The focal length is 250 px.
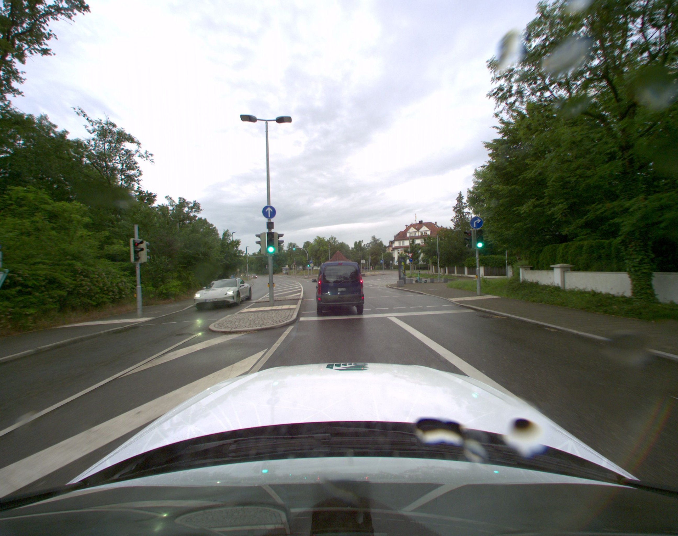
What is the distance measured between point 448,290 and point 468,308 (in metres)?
5.73

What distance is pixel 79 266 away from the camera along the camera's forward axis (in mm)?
10474

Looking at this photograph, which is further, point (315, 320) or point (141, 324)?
point (141, 324)

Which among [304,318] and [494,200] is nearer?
[304,318]

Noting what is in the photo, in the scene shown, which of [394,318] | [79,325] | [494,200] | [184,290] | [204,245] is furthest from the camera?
[204,245]

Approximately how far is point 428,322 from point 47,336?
441 inches

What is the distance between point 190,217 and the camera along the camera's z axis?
55386 mm

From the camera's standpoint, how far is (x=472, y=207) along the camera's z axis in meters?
22.1

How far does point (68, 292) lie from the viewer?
1039cm

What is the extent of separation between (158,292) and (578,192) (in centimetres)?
2248

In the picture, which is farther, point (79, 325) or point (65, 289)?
point (65, 289)

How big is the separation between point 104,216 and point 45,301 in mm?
13268

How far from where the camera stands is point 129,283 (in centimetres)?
1349

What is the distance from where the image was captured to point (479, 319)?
23.7ft

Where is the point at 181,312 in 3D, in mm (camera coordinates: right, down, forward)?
(-7306, 2048, 11414)

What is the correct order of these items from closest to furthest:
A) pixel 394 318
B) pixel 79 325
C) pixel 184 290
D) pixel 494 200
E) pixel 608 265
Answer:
pixel 394 318, pixel 608 265, pixel 79 325, pixel 494 200, pixel 184 290

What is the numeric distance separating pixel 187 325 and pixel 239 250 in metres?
30.3

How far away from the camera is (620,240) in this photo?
22.3 feet

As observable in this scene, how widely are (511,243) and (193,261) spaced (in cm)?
2179

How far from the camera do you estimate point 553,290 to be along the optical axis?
9547 millimetres

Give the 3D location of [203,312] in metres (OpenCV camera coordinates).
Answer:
(-5.98, 1.95, 10.84)

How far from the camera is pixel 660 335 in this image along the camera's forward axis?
15.9ft

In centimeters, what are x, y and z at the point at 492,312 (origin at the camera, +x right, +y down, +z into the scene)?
(476, 146, 811)
